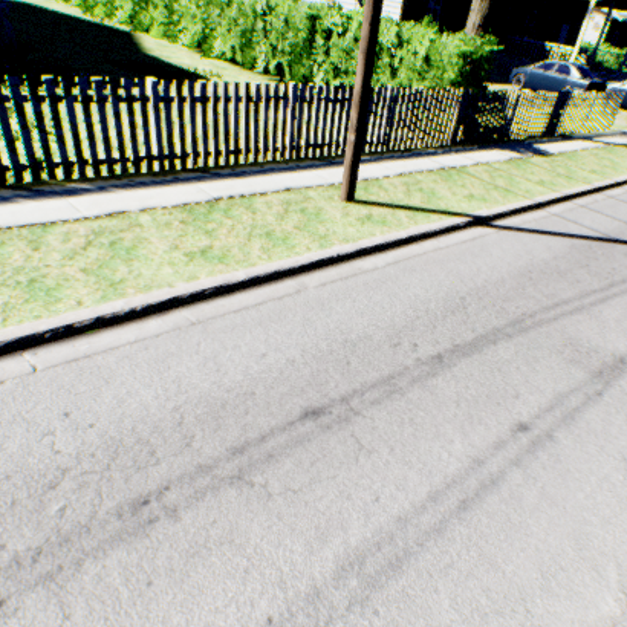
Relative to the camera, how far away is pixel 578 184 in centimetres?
1077

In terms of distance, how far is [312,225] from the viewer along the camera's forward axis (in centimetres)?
692

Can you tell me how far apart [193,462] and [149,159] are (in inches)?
233

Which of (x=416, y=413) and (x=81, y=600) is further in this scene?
(x=416, y=413)

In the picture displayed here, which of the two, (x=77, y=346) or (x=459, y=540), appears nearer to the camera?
(x=459, y=540)

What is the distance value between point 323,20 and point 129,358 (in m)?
13.6

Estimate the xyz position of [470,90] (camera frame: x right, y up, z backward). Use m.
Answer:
(3.82, 5.26, -12.14)

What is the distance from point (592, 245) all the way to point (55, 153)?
8.77 meters

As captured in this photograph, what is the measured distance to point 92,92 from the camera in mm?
12420

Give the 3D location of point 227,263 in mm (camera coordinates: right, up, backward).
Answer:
(-935, 515, -5681)

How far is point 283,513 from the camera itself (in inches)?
120

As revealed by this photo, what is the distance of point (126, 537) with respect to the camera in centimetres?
283

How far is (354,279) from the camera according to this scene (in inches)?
235

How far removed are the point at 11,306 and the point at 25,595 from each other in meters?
2.76

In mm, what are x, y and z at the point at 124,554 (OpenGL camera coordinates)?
(-1061, -1376, -2743)

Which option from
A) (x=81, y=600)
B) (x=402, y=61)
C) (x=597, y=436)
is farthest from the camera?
(x=402, y=61)

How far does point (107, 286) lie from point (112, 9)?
23.9 m

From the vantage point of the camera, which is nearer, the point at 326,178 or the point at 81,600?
the point at 81,600

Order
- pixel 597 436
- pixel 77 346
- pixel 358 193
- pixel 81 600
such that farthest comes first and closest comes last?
pixel 358 193 → pixel 77 346 → pixel 597 436 → pixel 81 600

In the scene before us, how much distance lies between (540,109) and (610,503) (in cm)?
1415

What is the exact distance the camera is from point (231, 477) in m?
3.26

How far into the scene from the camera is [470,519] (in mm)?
3088

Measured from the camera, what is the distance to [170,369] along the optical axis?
13.8ft
